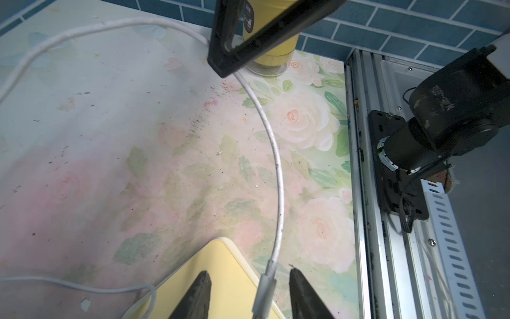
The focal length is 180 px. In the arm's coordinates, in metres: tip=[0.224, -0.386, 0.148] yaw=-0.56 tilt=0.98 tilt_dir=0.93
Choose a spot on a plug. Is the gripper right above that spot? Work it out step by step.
Plug: pixel (264, 290)
Going straight down, the gripper lands at: (238, 273)
Error right in the picture ≈ 0.008 m
Error up in the picture ≈ -0.008 m
Picture right, in the arm's axes = (cos(yaw), sin(yaw)) = (cos(-0.56), sin(-0.56)) = (0.847, -0.531)
Picture up, in the arm's axes = (-sin(yaw), cos(yaw)) = (0.531, 0.847)
Move = error right × picture right + error up × picture up = 0.008 × (0.847, -0.531) + (-0.008) × (0.531, 0.847) = (0.003, -0.011) m
Goal = tip + move = (0.224, -0.386) + (0.003, -0.011) = (0.227, -0.397) m
Length of the move = √(0.003² + (-0.011)²) = 0.011 m
Lined up (within 0.02 m)? 0.011 < 0.02, so yes
